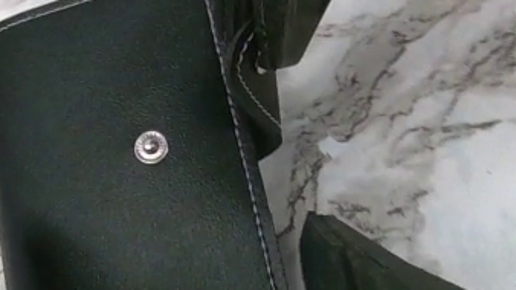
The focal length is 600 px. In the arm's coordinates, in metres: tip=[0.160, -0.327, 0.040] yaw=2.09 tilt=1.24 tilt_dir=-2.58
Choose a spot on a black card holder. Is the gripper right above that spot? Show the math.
Black card holder: pixel (141, 249)
Spot straight below the gripper: (145, 231)
Gap right in the picture: about -0.001 m
Gap up in the picture: about -0.004 m
Picture right, in the arm's axes = (cos(yaw), sin(yaw)) = (cos(2.09), sin(2.09)) = (-0.496, 0.868)
Picture up, in the arm's axes = (-sin(yaw), cos(yaw)) = (-0.868, -0.496)
Move = gap right * picture right + gap up * picture up = -0.001 * (-0.496, 0.868) + (-0.004) * (-0.868, -0.496) = (0.004, 0.001) m
New position = tip + move = (0.160, -0.327) + (0.004, 0.001) = (0.164, -0.326) m
Distance to move = sqrt(0.004^2 + 0.001^2) = 0.004 m
Lined up (within 0.02 m)? 0.004 < 0.02, so yes
